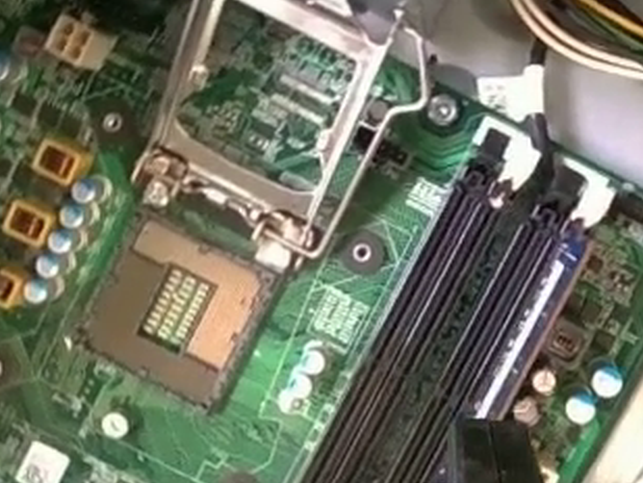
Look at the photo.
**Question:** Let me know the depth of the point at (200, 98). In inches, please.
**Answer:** about 8.7 inches

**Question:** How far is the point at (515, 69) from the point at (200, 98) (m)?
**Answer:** about 0.084 metres

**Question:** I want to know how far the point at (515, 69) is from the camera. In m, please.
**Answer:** about 0.219 metres

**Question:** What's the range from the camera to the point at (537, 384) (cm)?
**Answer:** about 20.5 centimetres

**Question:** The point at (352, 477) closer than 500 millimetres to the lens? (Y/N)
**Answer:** Y

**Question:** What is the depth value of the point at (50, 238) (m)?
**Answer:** about 0.223 metres

